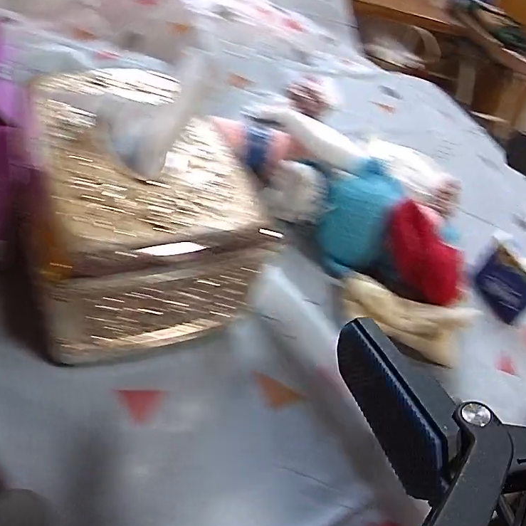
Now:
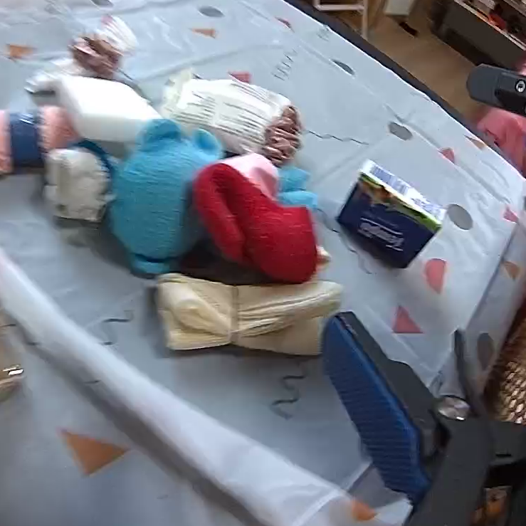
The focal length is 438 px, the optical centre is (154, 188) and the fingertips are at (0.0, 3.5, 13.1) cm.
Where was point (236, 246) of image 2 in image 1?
[408, 264]
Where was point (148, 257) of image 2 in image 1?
[339, 260]
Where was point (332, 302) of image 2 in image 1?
[470, 323]
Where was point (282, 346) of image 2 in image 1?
[428, 350]
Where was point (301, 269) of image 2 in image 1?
[449, 295]
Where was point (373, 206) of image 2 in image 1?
[500, 267]
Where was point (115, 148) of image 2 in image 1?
[332, 172]
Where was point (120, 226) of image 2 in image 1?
[328, 230]
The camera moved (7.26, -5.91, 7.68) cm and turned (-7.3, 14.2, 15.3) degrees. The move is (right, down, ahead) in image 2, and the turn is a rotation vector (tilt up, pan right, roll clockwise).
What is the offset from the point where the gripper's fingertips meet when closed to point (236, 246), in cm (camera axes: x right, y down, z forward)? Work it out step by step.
Match in image 1: (408, 264)
Lens distortion: significant, but it mostly cancels in the depth
Corrected for the turn = (408, 264) rotated by (7.3, -14.2, -15.3) degrees = (282, 154)
Disparity in y = 154 − 246 = -92 px
Pixels from centre = 154 − 188 = -34 px
Depth = (focal length × move down − pixels from centre × move ahead) ÷ disparity = (438 × (-5.91) − (-34) × 7.68) ÷ (-92) = (-2588.58 − (-261.12)) ÷ (-92) = -2327.46 ÷ (-92) = 25.3 cm
Right of the camera = (x − centre x) × depth ÷ focal length = (236 − 154) × 25.3 ÷ 438 = 4.7 cm
Down from the camera = (y − centre y) × depth ÷ focal length = (246 − 188) × 25.3 ÷ 438 = 3.4 cm
Offset = (right, down, depth) − fingertips = (4.7, 3.4, 25.3) − (0.0, 3.5, 13.1) = (4.7, -0.1, 12.2) cm
If I closed now, would that point be between the fingertips? no
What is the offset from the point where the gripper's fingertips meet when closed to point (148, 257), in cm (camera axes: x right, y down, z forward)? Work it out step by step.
Match in image 1: (339, 260)
Lens distortion: significant, but it mostly cancels in the depth
Corrected for the turn = (339, 260) rotated by (7.3, -14.2, -15.3) degrees = (225, 167)
Disparity in y = 167 − 257 = -90 px
Pixels from centre = 167 − 188 = -21 px
Depth = (focal length × move down − pixels from centre × move ahead) ÷ disparity = (438 × (-5.91) − (-21) × 7.68) ÷ (-90) = (-2588.58 − (-161.28)) ÷ (-90) = -2427.3 ÷ (-90) = 27.0 cm
Right of the camera = (x − centre x) × depth ÷ focal length = (148 − 154) × 27.0 ÷ 438 = -0.4 cm
Down from the camera = (y − centre y) × depth ÷ focal length = (257 − 188) × 27.0 ÷ 438 = 4.3 cm
Offset = (right, down, depth) − fingertips = (-0.4, 4.3, 27.0) − (0.0, 3.5, 13.1) = (-0.4, 0.8, 13.9) cm
If I closed now, would that point be between the fingertips? no
